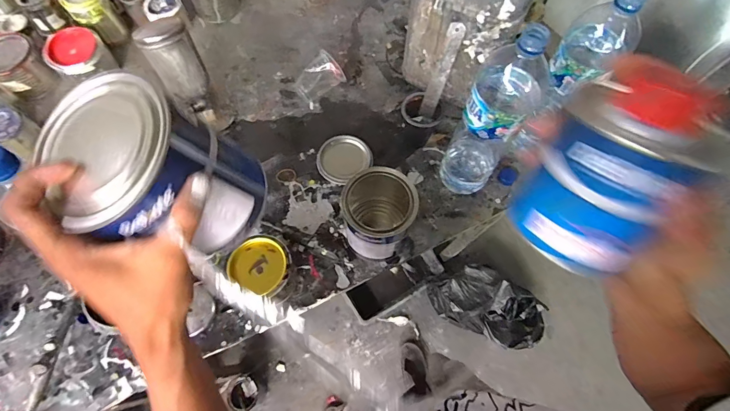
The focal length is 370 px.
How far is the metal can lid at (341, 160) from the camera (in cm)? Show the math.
Endpoints: (319, 173), (364, 142)
Actual span ≈ 10.5 cm
Span in the image = √((364 - 319)² + (173 - 142)²) = 55 px
Depth = focal length × actual span / span in the image = 370 × 10.5 / 55 = 70.6 cm
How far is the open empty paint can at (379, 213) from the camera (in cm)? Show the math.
Endpoints: (379, 166), (379, 260)
Actual span ≈ 15.0 cm
Span in the image = 260 - 166 = 94 px
Depth = focal length × actual span / span in the image = 370 × 15.0 / 94 = 59.0 cm
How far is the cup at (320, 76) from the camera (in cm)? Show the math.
Endpoints: (300, 97), (336, 61)
Actual span ≈ 10.0 cm
Span in the image = √((336 - 300)² + (97 - 61)²) = 51 px
Depth = focal length × actual span / span in the image = 370 × 10.0 / 51 = 72.5 cm
